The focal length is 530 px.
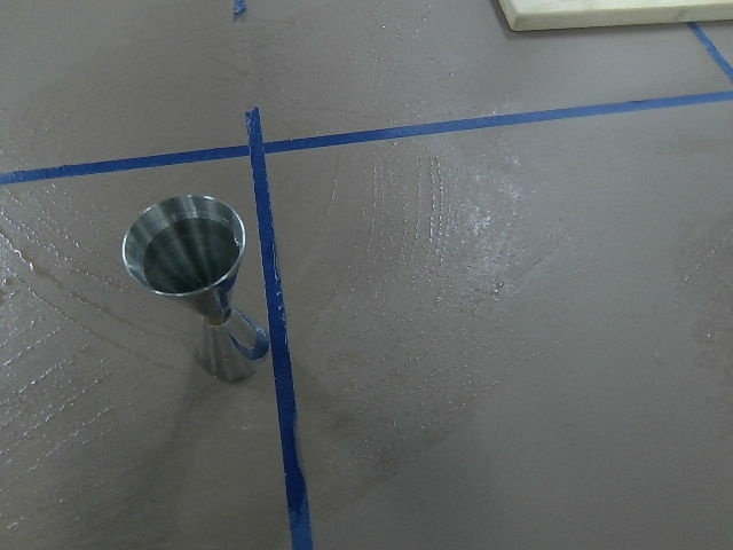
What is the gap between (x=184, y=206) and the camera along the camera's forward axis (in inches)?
8.85

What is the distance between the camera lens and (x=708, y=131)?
416 mm

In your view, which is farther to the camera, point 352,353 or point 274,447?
point 352,353

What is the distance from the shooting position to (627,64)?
1.472 ft

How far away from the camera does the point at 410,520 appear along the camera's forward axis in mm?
274

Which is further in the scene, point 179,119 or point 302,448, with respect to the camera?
point 179,119

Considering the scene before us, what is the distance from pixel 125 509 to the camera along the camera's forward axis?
0.889 ft

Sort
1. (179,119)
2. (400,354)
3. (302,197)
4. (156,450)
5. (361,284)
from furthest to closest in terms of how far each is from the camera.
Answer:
(179,119) → (302,197) → (361,284) → (400,354) → (156,450)

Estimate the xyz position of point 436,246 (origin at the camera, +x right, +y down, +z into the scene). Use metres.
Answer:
(0.046, -0.021, 0.354)

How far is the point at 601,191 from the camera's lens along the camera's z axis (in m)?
0.382

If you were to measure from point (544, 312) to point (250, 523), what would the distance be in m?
0.209

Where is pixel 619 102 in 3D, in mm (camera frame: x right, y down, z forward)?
(202, -141, 427)

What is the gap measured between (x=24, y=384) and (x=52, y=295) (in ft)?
0.185

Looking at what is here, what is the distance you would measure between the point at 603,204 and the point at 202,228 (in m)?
0.281

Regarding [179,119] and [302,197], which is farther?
[179,119]

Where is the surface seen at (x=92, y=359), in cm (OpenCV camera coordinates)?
(-15.9, 4.7, 30.8)

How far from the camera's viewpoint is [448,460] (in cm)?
28.9

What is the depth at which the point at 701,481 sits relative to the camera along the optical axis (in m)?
0.288

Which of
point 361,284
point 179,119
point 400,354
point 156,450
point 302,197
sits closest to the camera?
point 156,450

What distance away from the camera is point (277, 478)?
281 mm

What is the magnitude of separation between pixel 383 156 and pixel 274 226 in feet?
0.320

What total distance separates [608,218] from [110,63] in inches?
15.75

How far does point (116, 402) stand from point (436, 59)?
35.2 centimetres
